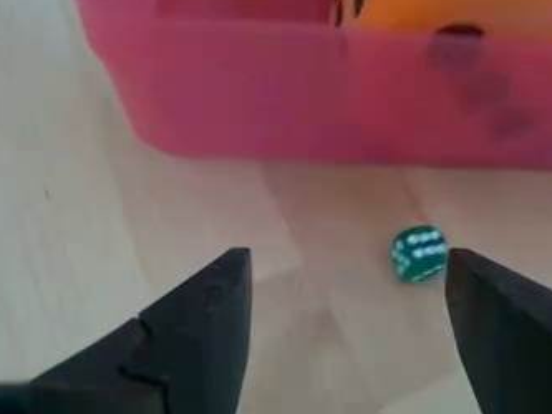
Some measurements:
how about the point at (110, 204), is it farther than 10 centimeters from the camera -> Yes.
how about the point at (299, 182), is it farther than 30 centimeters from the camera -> No.
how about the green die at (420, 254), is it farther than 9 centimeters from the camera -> Yes.
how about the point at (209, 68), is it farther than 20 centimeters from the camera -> No.
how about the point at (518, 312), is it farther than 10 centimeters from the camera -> No.
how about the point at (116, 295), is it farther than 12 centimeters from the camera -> Yes.
